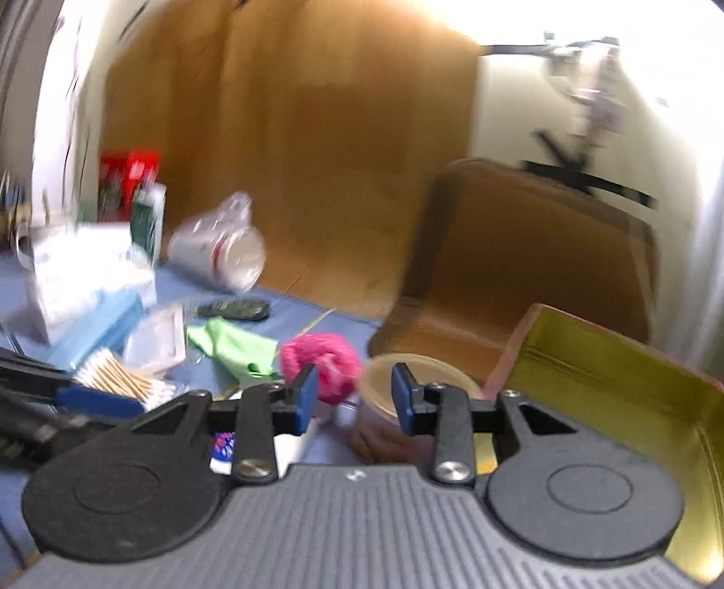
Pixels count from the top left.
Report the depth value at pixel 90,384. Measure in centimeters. 17.3 centimeters or so.
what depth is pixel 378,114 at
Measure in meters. Depth: 0.407 meters.
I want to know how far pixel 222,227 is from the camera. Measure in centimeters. I'd estimate 44.4 centimeters.
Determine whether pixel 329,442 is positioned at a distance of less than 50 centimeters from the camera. yes
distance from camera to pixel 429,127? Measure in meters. Approximately 0.396 meters.
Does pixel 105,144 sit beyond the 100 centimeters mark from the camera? no
